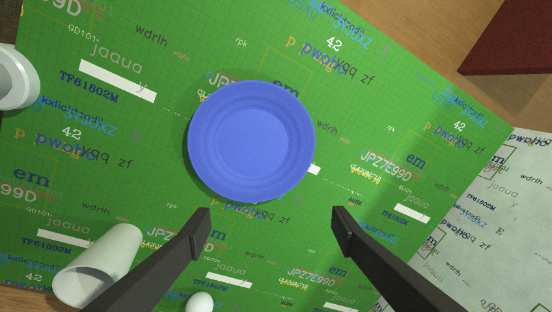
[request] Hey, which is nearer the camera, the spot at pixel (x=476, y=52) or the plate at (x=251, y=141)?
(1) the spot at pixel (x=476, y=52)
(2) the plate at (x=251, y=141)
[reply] 2
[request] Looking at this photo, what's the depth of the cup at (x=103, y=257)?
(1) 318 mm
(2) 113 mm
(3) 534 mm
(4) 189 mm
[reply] 1
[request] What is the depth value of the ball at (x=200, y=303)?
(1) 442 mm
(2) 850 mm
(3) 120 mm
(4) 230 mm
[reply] 1
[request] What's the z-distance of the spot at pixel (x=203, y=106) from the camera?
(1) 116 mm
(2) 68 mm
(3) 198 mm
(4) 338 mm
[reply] 4
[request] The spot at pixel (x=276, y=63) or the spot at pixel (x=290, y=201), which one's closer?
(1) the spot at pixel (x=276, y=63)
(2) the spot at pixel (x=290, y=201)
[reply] 1
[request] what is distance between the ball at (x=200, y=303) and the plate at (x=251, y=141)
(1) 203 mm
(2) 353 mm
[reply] 2
